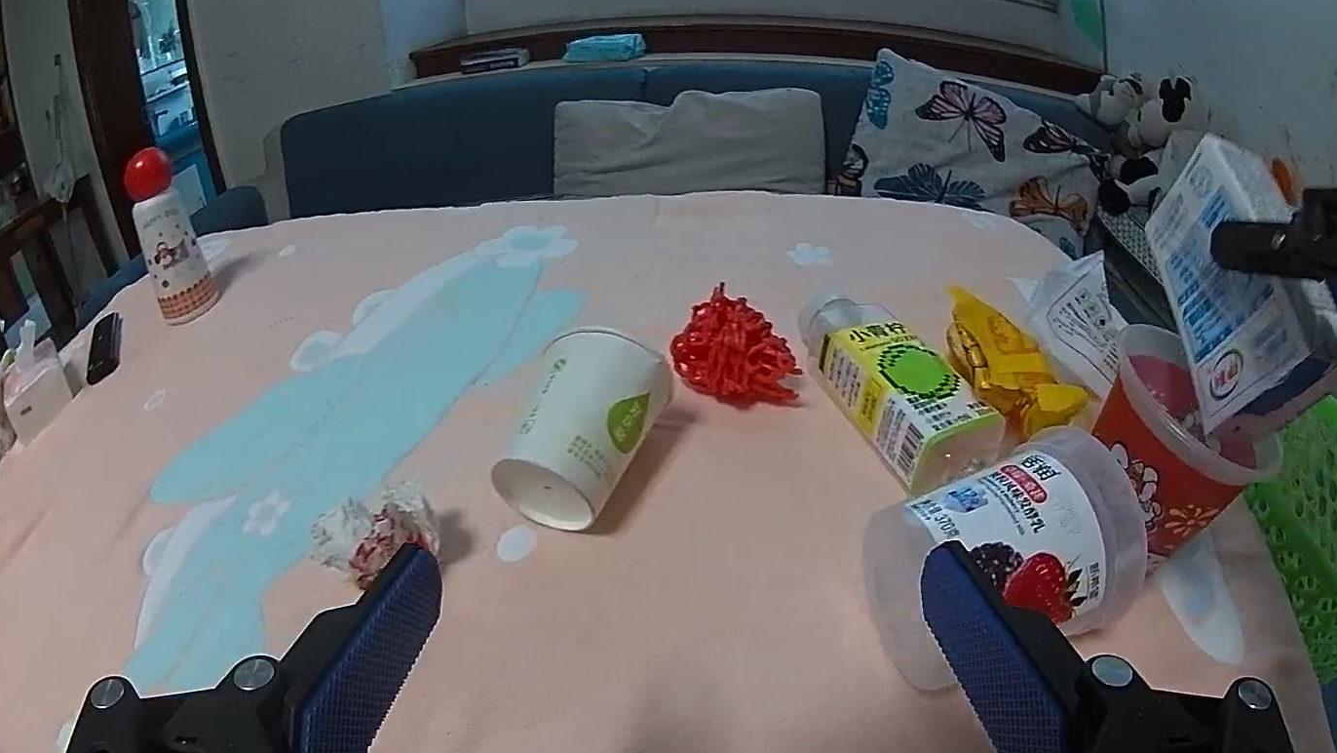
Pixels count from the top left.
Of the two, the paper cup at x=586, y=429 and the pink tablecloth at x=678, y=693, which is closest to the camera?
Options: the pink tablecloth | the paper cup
the pink tablecloth
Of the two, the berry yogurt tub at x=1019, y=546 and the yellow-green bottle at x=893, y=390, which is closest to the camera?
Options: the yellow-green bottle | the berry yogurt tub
the berry yogurt tub
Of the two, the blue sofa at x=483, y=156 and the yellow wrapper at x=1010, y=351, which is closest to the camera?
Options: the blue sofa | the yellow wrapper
the yellow wrapper
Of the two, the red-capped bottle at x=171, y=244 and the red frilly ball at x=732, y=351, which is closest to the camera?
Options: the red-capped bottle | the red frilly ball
the red frilly ball
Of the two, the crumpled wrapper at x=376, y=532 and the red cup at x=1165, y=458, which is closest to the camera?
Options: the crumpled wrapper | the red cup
the red cup
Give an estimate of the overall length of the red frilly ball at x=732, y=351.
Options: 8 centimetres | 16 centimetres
8 centimetres
